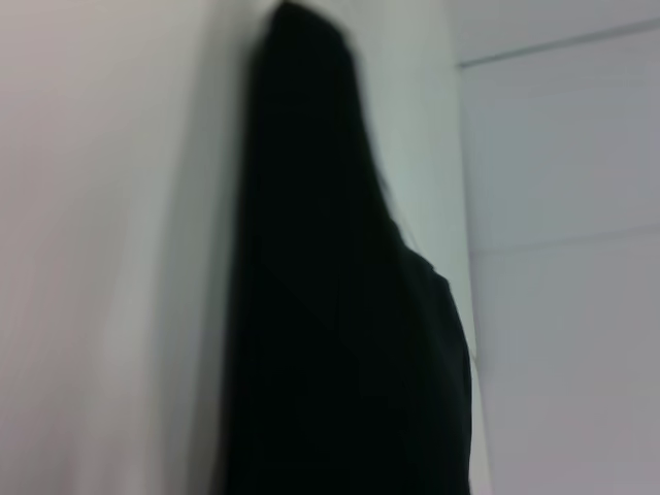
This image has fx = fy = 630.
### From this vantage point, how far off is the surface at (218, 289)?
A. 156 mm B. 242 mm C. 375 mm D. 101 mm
B

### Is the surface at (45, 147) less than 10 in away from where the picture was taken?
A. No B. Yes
B

